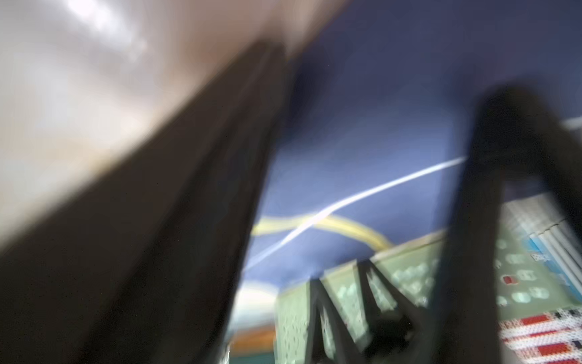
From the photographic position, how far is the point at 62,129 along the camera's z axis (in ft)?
0.242

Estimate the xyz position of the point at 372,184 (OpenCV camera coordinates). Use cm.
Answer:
(4.6, 0.1, 12.7)

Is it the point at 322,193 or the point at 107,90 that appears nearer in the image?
the point at 107,90

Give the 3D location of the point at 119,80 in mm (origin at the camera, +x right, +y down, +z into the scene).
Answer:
(-57, -31, 73)

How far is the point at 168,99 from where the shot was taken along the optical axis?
0.080 metres

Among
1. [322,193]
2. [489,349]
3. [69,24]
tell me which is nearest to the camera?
[489,349]

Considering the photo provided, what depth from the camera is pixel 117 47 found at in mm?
69

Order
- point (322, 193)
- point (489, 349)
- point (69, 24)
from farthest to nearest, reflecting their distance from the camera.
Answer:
point (322, 193)
point (69, 24)
point (489, 349)

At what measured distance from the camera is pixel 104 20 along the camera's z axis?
0.065 metres

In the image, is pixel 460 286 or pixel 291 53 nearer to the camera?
pixel 460 286

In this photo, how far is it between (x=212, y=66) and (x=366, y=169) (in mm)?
86

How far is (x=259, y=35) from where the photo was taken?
0.079 metres

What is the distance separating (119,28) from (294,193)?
9.4cm

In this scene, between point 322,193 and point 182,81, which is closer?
point 182,81

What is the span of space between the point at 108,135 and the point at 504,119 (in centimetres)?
13.0

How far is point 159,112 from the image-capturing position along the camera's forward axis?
8.1 cm

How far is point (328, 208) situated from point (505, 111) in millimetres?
88

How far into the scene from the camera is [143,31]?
69mm

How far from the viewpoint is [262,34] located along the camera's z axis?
7.8 cm

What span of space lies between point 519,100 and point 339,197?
8.2 centimetres

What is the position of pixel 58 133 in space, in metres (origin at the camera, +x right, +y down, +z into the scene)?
(-0.078, -0.015, 0.074)

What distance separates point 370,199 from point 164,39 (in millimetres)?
122

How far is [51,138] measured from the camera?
7.4cm
